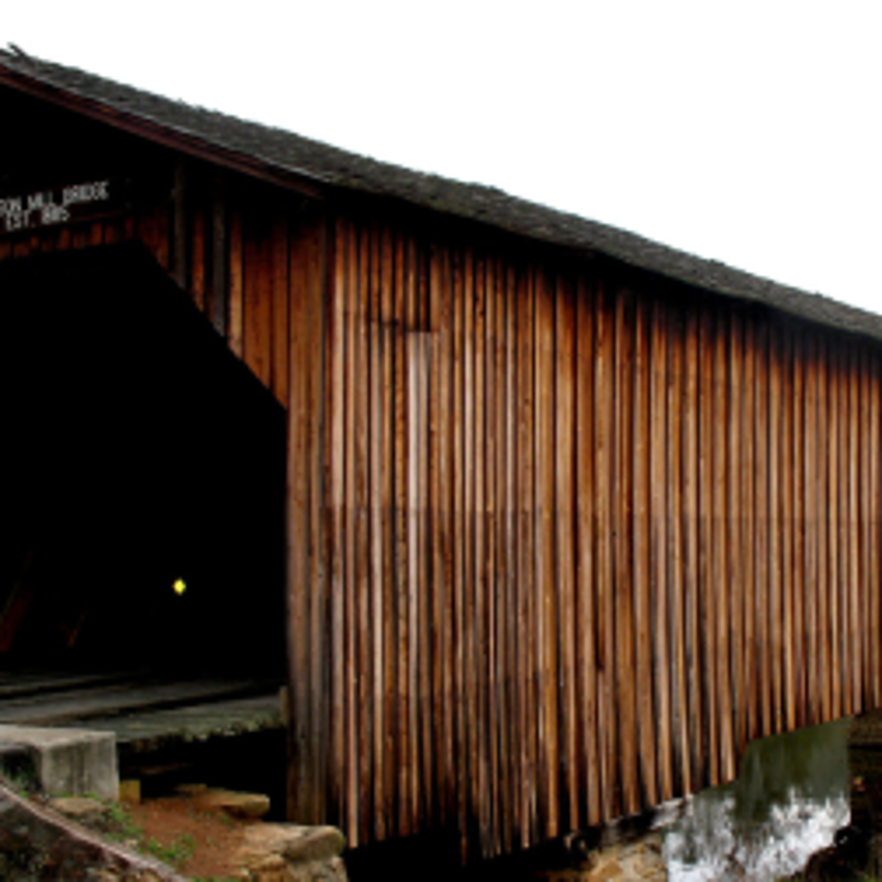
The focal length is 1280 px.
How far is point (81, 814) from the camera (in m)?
4.328
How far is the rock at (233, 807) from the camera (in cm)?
530.1
